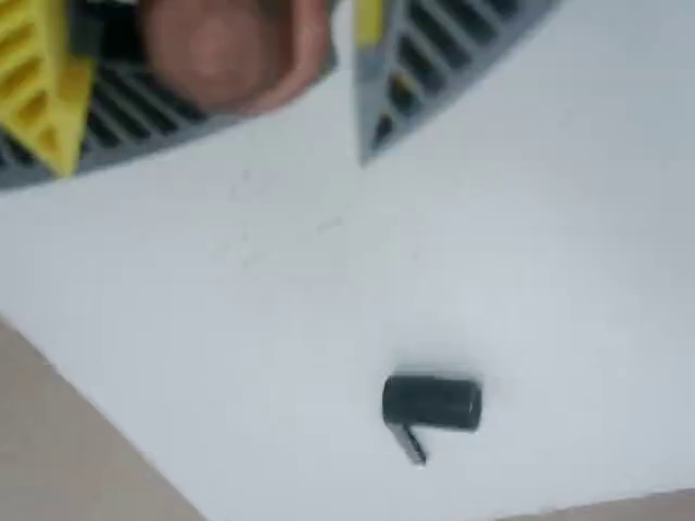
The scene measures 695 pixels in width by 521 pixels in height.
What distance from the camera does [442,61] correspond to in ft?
0.286

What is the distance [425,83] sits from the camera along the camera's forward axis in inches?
3.60

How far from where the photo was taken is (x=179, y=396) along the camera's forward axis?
24.0 centimetres

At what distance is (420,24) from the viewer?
0.085 meters

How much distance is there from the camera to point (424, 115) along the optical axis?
0.096 metres

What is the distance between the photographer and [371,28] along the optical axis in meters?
0.087

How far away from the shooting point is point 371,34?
87 mm
